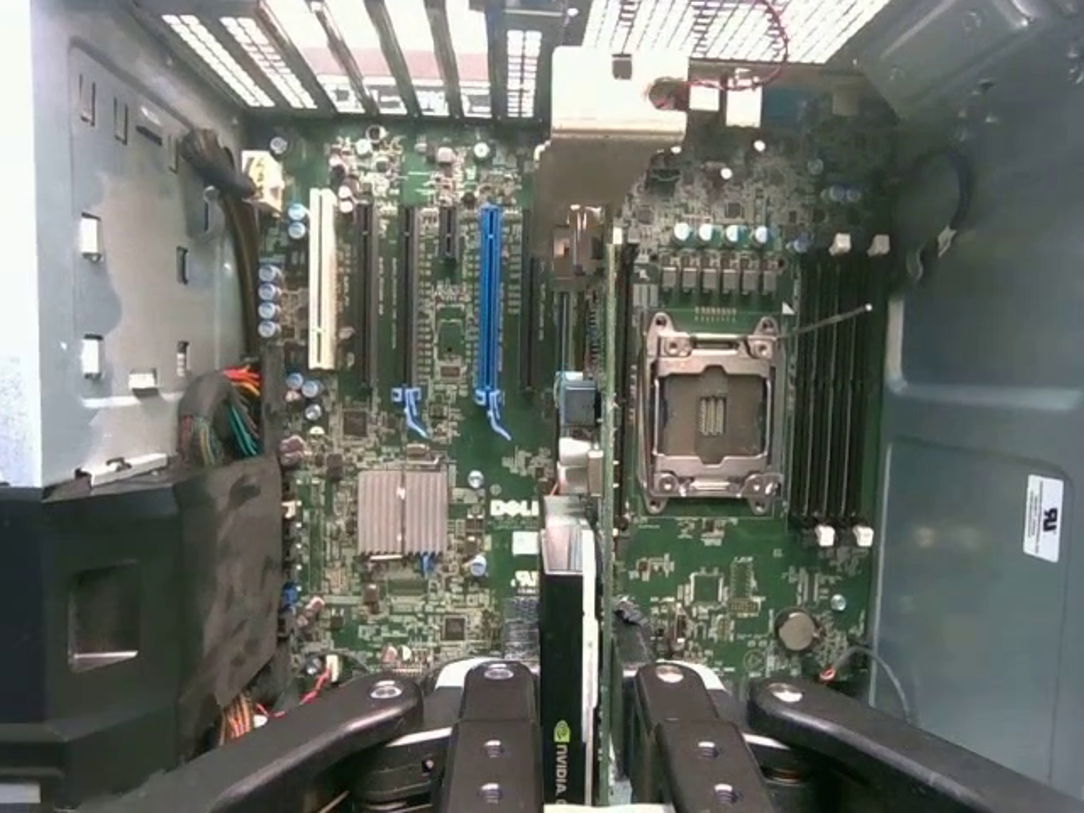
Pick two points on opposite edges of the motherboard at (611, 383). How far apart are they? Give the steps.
Real size: about 30.3 cm
Opposite edges: (285, 374), (876, 392)
Apparent size = sqrt((876 - 285)^2 + (392 - 374)^2) = 591 px
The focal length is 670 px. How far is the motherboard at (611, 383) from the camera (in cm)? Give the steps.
Depth = focal length * real size / apparent size = 670 * 30.3 / 591 = 34.4 cm
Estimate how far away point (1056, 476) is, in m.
0.237
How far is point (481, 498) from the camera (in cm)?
34.3
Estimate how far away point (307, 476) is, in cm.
33.8
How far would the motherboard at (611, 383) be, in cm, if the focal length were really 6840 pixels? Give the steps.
Depth = focal length * real size / apparent size = 6840 * 30.3 / 591 = 350.7 cm
